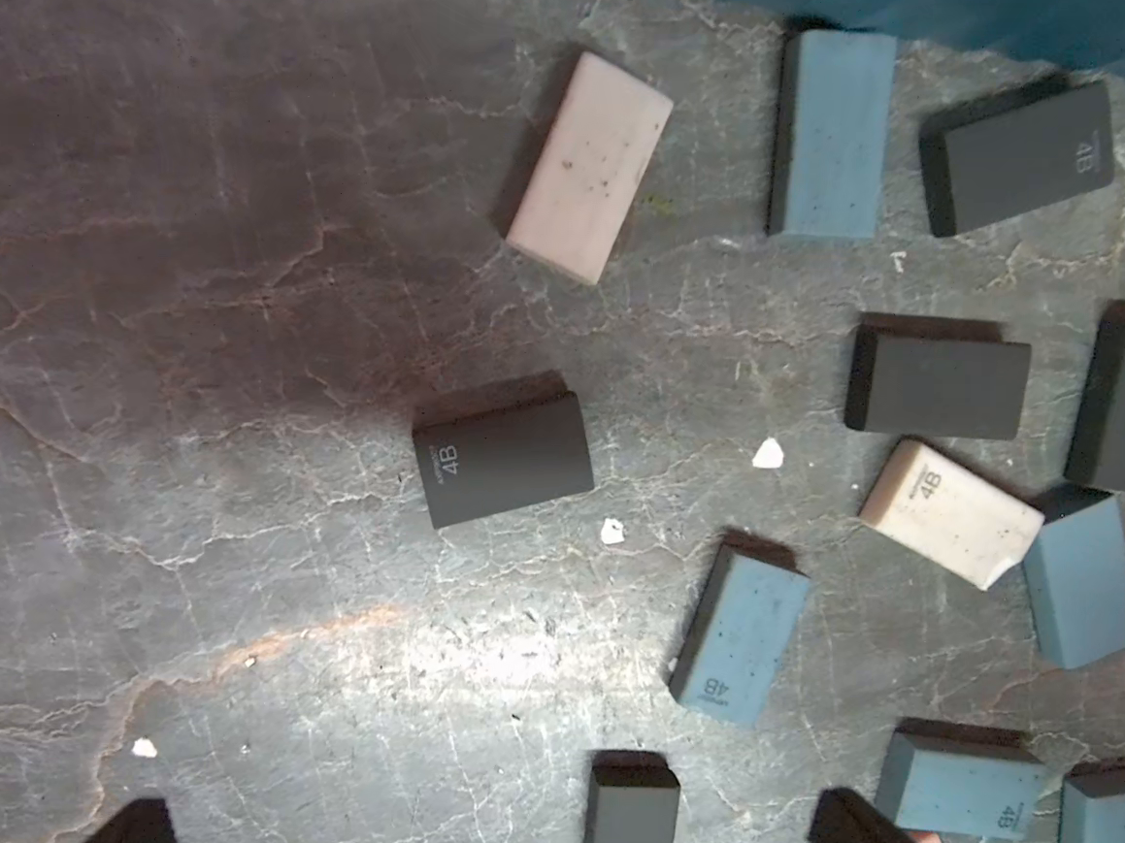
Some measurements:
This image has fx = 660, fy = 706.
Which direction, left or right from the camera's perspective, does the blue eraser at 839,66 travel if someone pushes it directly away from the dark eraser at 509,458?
right
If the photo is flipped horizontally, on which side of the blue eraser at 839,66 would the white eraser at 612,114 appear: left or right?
right
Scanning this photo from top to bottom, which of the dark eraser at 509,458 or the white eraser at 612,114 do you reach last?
the dark eraser
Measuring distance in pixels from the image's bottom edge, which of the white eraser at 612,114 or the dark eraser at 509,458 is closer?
the dark eraser
